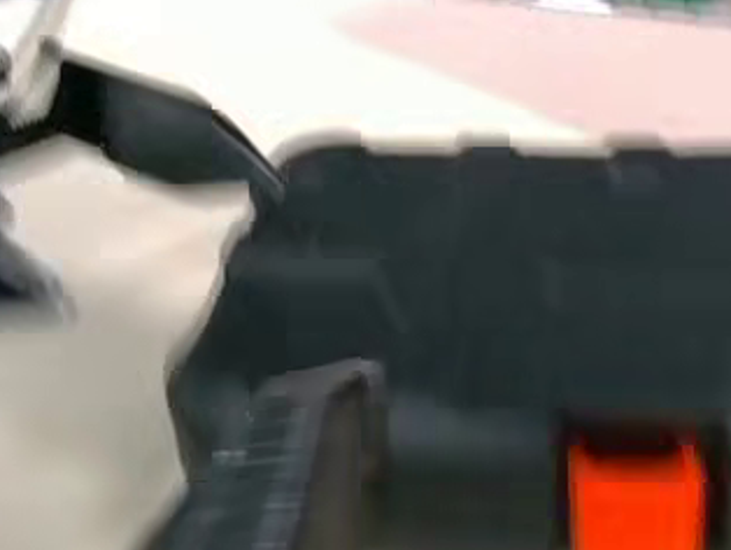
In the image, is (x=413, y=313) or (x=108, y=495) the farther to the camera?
(x=108, y=495)

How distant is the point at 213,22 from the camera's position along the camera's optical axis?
58.3 cm

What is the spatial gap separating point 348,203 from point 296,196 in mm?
16

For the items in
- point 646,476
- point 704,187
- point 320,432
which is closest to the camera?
point 320,432

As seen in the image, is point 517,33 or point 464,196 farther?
point 517,33

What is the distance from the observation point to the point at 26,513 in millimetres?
288

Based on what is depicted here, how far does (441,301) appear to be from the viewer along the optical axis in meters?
0.222

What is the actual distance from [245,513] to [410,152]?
0.216 m

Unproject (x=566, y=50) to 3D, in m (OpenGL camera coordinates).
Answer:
(0.108, 0.120, -0.495)

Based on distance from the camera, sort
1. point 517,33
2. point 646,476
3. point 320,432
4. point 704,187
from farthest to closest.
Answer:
1. point 517,33
2. point 704,187
3. point 646,476
4. point 320,432

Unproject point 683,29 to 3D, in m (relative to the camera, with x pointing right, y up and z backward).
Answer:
(0.174, 0.135, -0.498)

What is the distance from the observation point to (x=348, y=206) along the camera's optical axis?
0.261 metres

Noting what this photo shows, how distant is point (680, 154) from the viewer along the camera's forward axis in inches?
10.39

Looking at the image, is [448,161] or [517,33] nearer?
[448,161]

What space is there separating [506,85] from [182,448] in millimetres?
299

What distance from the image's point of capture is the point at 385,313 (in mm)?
222

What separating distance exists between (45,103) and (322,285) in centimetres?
9.1

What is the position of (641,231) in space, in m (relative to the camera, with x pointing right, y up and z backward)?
(0.071, 0.011, -0.233)

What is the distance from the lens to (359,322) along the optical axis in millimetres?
221

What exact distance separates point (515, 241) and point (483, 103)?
234mm

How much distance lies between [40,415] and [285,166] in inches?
4.84

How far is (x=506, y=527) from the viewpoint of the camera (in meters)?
0.201

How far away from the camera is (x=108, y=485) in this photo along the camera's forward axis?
0.959 feet
